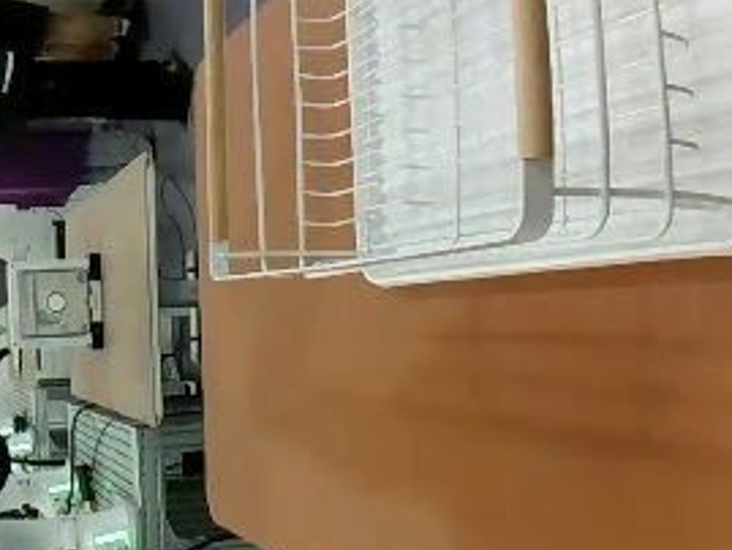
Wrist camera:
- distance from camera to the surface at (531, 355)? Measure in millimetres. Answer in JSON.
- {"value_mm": 623}
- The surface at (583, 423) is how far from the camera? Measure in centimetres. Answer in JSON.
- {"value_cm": 57.1}
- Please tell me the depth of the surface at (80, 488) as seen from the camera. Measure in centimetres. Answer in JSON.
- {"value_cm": 263.3}
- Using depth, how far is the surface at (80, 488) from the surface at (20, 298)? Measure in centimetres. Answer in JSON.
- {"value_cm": 56.9}
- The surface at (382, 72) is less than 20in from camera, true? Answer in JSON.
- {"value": false}
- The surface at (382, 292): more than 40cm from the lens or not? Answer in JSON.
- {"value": true}
